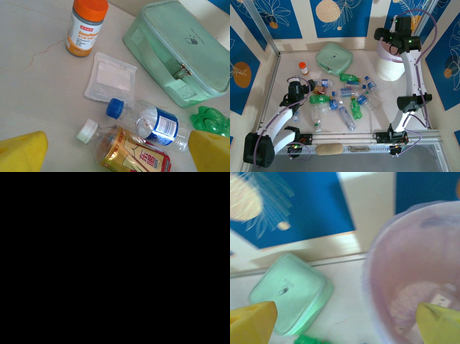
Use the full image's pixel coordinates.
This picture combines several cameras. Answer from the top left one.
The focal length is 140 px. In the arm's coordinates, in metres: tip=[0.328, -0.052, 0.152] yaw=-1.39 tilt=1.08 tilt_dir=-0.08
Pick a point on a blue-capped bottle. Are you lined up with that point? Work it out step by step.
Blue-capped bottle: pixel (151, 123)
Going straight down, the gripper lands at: (75, 157)
Offset right in the picture ≈ 0.095 m
Offset up in the picture ≈ 0.045 m
Picture right, in the arm's axes = (cos(yaw), sin(yaw)) = (cos(-1.39), sin(-1.39)) = (0.180, -0.984)
Picture up, in the arm's axes = (-sin(yaw), cos(yaw)) = (0.984, 0.180)
Move = offset right × picture right + offset up × picture up = 0.095 × (0.180, -0.984) + 0.045 × (0.984, 0.180) = (0.061, -0.085) m
Target = tip + move = (0.328, -0.052) + (0.061, -0.085) = (0.389, -0.137) m
Length of the move = √(0.061² + (-0.085)²) = 0.105 m
Lined up (within 0.02 m)? 0.105 ≥ 0.02, so no
